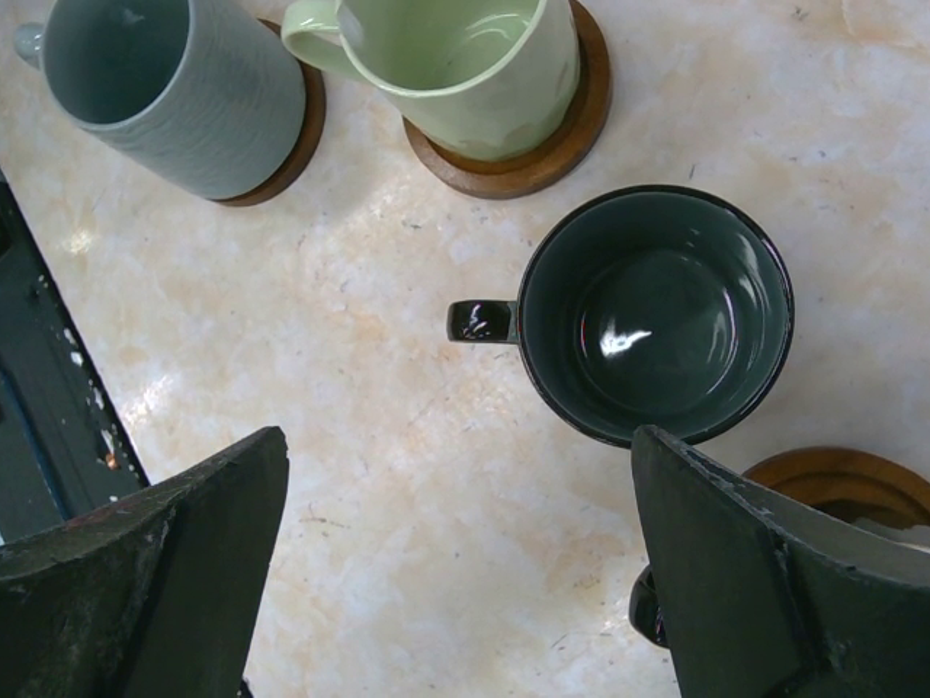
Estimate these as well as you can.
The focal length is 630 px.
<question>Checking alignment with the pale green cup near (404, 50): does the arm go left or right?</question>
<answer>Left</answer>
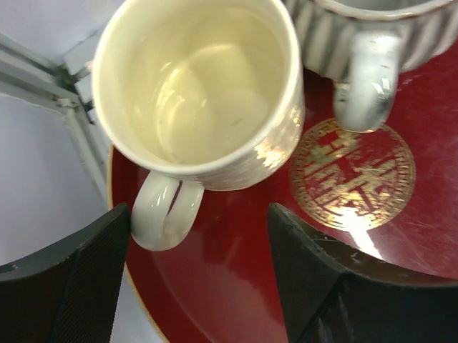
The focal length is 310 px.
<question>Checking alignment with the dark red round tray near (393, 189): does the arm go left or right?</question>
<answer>Right</answer>
